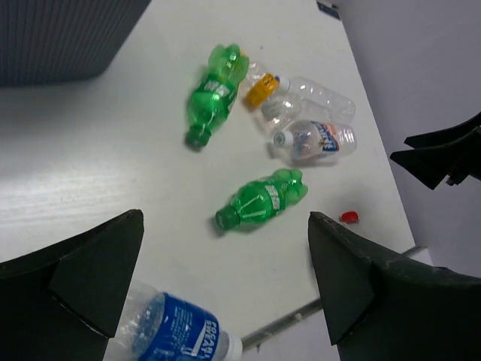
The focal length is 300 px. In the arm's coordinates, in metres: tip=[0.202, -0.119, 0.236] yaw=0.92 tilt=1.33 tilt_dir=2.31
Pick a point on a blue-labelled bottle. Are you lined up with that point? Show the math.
Blue-labelled bottle: pixel (169, 327)
Spot straight below the gripper: (104, 261)
Offset right in the picture ~ 0.054 m
Offset up in the picture ~ -0.063 m
Picture right, in the arm's axes = (cos(yaw), sin(yaw)) = (cos(0.92), sin(0.92)) = (0.606, 0.796)
Picture up, in the arm's axes = (-sin(yaw), cos(yaw)) = (-0.796, 0.606)
Move = offset right * picture right + offset up * picture up = 0.054 * (0.606, 0.796) + (-0.063) * (-0.796, 0.606) = (0.083, 0.005) m
Target = tip + move = (0.202, -0.119) + (0.083, 0.005) = (0.285, -0.114) m
Length of the move = sqrt(0.083**2 + 0.005**2) = 0.083 m
Lined up (within 0.02 m)? 0.083 >= 0.02, so no
